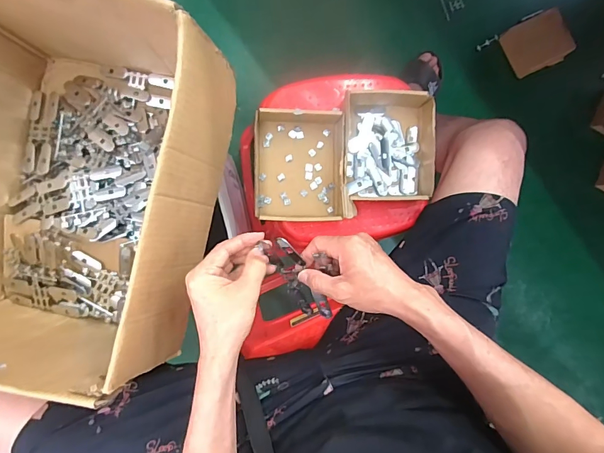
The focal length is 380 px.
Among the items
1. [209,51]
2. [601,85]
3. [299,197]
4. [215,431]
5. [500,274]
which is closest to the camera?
[215,431]

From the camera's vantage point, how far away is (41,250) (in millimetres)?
604

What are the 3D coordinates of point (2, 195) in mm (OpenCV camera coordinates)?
(-484, -49, 626)

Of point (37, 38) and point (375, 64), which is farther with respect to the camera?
point (375, 64)

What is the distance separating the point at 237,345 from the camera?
0.411m

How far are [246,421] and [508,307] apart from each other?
3.095 ft

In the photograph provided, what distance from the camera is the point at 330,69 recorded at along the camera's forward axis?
1159 mm

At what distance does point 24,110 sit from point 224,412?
0.587 metres

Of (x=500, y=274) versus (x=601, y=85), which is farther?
(x=601, y=85)

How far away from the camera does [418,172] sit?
2.079 feet

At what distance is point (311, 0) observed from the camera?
115.2 centimetres

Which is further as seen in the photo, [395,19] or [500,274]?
[395,19]

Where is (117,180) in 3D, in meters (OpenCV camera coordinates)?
(-0.298, -0.074, 0.624)

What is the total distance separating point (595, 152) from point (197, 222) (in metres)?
1.217

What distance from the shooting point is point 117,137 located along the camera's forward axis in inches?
24.75

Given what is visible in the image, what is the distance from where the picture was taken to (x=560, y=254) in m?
1.137

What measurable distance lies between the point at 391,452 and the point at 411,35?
1136mm

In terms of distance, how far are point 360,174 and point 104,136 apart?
0.421 m

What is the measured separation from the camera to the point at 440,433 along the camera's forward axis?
40.1 centimetres

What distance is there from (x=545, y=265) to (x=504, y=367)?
2.959 ft

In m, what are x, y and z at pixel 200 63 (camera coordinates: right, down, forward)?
(-0.121, -0.194, 0.458)

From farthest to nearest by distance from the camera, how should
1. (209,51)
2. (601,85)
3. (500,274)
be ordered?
(601,85), (500,274), (209,51)

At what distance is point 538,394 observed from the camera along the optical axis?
0.382 metres
